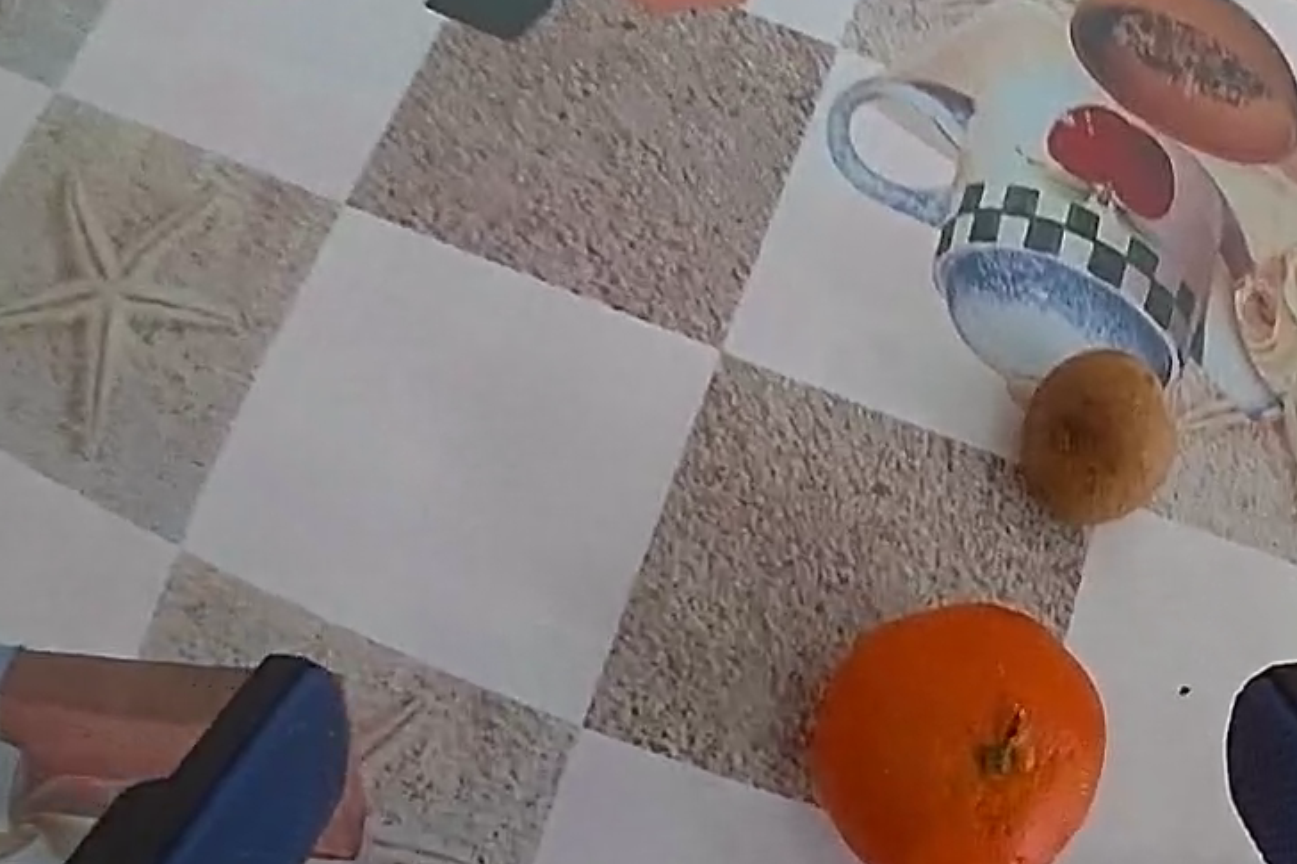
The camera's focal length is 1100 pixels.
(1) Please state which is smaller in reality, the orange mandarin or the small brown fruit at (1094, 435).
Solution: small brown fruit
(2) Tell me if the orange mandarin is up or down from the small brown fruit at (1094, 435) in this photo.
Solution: down
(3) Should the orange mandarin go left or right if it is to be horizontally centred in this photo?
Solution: left
